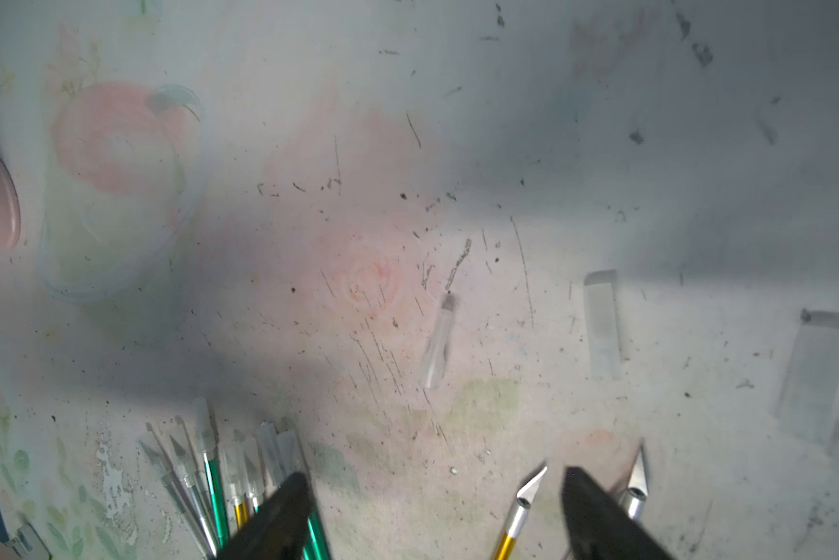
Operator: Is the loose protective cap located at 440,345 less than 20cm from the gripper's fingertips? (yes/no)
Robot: Yes
